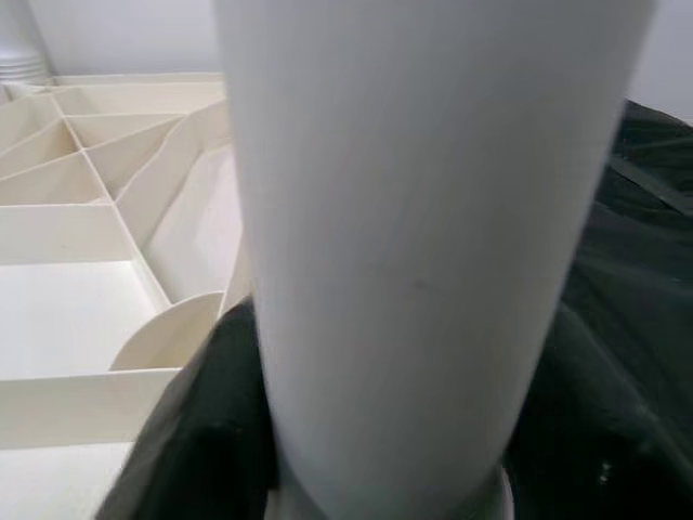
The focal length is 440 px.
1. Where along the depth axis is the spot at <43, 56>, counting from the camera?
Options: 456 millimetres | 265 millimetres
456 millimetres
2. Distance from the spot at <334, 30> to the spot at <337, 76>?
4 millimetres
3. How far is the spot at <20, 33> from me, looking through this camera?
Options: 965 millimetres | 446 millimetres | 206 millimetres | 2091 millimetres
446 millimetres
4. Depth to the spot at <418, 111>, please.
Options: 48 millimetres | 87 millimetres
48 millimetres
5. Tell me the distance between the spot at <417, 46> and the spot at <20, 33>.
Options: 561 millimetres | 1055 millimetres
561 millimetres
